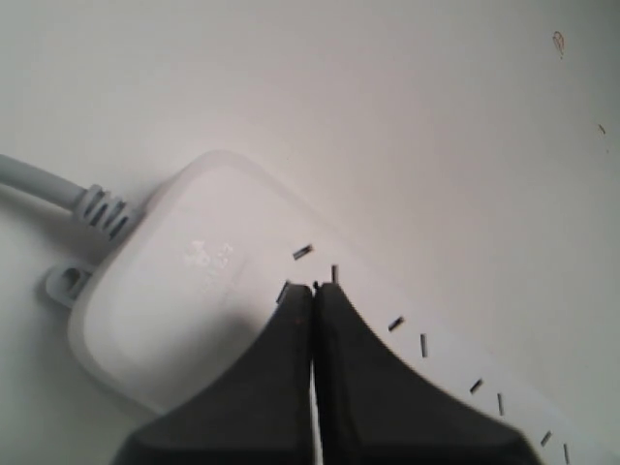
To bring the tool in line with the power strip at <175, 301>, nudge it left.
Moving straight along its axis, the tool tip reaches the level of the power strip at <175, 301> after 0.005 metres.
